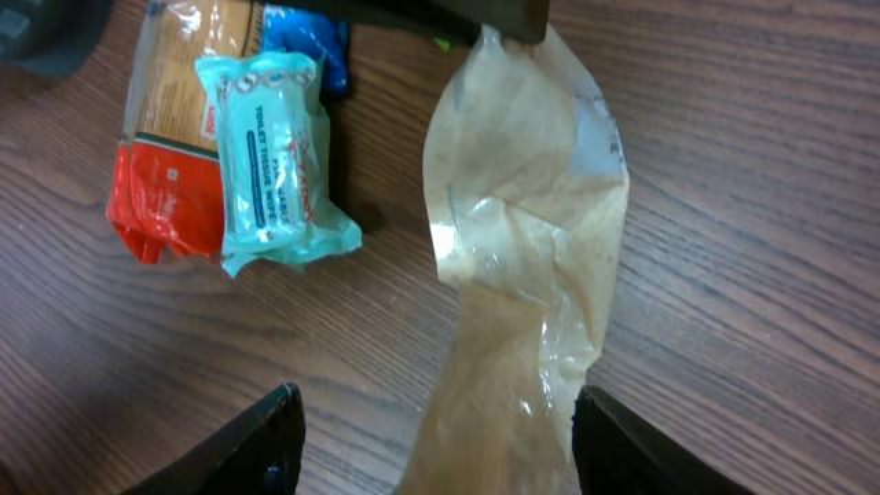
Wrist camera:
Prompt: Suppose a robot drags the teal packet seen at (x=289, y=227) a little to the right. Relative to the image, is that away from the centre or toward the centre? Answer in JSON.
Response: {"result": "toward the centre"}

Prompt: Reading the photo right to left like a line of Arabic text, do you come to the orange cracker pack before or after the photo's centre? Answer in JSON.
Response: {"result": "after"}

